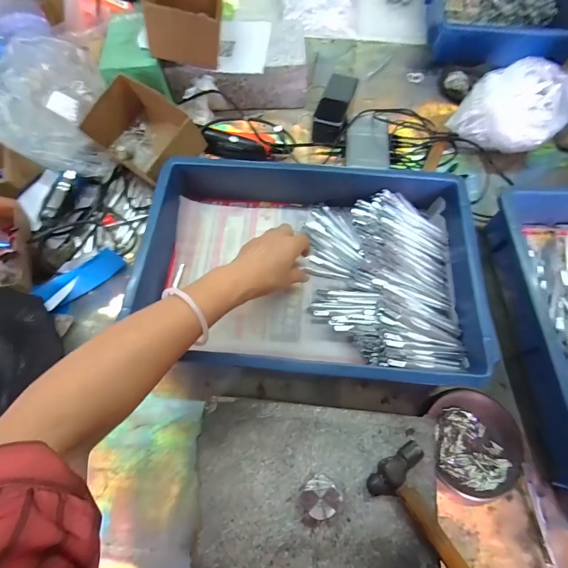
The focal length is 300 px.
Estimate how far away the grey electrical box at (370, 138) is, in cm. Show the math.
Endpoints: (367, 114), (367, 168)
Actual span: about 9.4 cm
Span in pixels = 168 - 114 = 54 px
Distance = focal length * actual span / span in pixels = 300 * 9.4 / 54 = 52.2 cm
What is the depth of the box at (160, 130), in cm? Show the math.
Endpoints: (112, 82), (200, 155)
Actual span: about 18.0 cm
Span in pixels = sqrt((200 - 112)^2 + (155 - 82)^2) = 114 px
Distance = focal length * actual span / span in pixels = 300 * 18.0 / 114 = 47.4 cm
